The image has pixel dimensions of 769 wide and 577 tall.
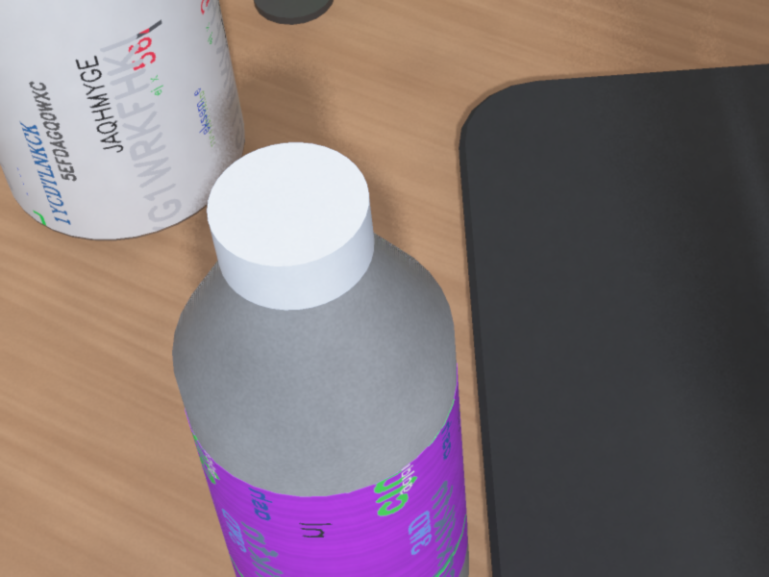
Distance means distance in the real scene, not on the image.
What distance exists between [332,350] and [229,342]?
0.021 m

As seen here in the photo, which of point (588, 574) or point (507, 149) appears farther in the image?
point (507, 149)

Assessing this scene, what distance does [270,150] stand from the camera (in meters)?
0.308

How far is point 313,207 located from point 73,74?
0.485 feet

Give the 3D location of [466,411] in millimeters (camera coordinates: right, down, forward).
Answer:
(22, 33, 436)

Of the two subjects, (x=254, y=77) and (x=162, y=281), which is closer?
(x=162, y=281)

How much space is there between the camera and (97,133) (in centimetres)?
44.1

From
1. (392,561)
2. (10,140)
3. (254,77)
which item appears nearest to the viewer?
(392,561)

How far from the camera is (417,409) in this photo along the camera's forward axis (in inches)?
12.59

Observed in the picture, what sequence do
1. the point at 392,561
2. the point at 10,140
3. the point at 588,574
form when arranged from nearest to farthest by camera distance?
1. the point at 392,561
2. the point at 588,574
3. the point at 10,140

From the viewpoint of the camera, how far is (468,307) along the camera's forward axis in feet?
1.500

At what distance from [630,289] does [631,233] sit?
0.020m

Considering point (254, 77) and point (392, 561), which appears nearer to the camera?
point (392, 561)

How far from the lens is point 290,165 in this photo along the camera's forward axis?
0.305 metres

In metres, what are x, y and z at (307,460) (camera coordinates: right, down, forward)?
(-0.015, 0.033, 0.316)

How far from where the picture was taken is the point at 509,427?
420 millimetres

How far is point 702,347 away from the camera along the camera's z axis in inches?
16.97

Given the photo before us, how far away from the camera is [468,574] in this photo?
1.330 feet

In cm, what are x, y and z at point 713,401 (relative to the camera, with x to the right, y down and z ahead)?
(8.5, 2.9, 42.0)

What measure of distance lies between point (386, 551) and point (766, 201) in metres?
0.174

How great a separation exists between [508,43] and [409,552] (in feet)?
0.711

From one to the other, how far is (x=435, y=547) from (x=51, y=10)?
164 mm

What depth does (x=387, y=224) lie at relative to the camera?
47.8cm
